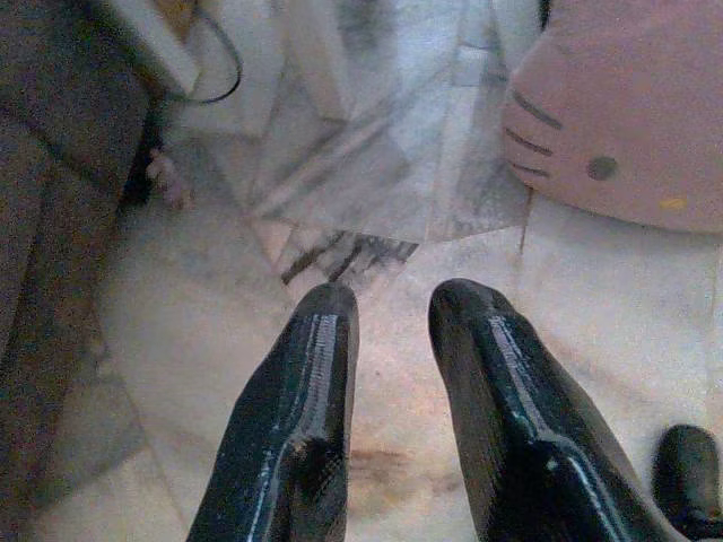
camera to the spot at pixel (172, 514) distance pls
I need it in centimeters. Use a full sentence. From the lens, the spot at pixel (172, 514) is about 66.2 centimeters away.
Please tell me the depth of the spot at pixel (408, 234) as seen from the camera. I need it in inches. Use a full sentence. The spot at pixel (408, 234) appears at a camera distance of 27.2 inches.
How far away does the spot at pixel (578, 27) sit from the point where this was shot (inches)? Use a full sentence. The camera sees the spot at pixel (578, 27) at a depth of 17.1 inches.
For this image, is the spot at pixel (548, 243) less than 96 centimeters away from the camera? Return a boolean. True
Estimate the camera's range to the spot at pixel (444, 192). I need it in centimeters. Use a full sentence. The spot at pixel (444, 192) lies at roughly 69.8 centimeters from the camera.
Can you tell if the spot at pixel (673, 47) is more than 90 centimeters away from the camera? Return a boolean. False
